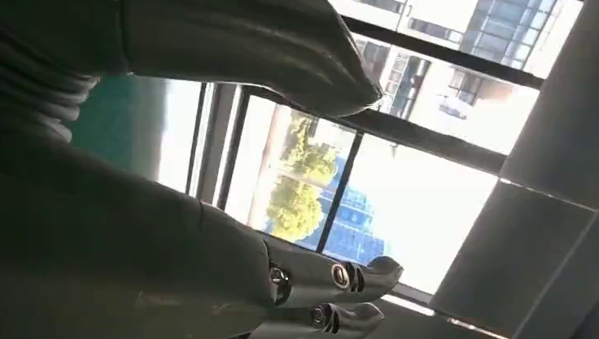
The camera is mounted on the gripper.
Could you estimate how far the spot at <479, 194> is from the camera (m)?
2.68

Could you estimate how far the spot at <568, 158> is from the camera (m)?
2.31

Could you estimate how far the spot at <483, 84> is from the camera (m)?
2.49

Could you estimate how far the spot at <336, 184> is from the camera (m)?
2.94

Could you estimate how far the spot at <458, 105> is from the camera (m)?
2.57

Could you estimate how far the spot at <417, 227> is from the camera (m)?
2.88

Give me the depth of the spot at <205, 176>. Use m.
2.80

